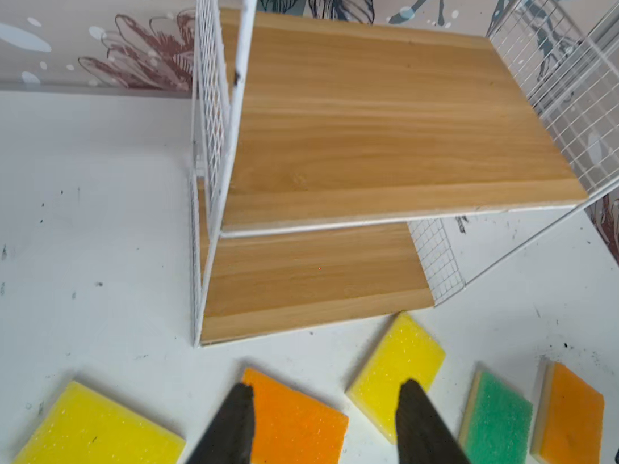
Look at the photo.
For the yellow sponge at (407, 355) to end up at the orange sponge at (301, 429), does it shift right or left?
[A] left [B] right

A

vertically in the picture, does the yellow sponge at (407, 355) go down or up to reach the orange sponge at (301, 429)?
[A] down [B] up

A

